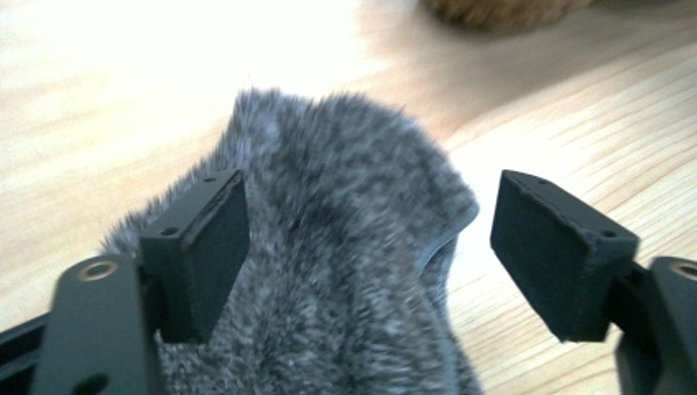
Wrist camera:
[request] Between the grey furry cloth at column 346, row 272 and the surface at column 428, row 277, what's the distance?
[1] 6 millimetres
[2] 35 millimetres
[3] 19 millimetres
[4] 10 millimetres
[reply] [2]
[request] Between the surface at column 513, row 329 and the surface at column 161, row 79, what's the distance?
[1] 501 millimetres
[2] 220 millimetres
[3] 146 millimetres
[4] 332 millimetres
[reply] [2]
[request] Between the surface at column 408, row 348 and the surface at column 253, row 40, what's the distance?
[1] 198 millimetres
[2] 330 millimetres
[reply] [1]
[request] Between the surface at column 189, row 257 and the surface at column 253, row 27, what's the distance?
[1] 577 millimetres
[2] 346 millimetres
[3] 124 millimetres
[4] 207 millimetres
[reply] [4]
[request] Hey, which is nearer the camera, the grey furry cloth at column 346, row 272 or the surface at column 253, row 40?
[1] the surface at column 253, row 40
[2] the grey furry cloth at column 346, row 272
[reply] [2]
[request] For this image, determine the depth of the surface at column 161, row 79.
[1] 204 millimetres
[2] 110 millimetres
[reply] [1]
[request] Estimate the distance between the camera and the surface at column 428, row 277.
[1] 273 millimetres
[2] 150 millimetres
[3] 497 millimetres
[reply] [2]
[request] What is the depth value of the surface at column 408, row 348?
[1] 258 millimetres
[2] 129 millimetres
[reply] [2]
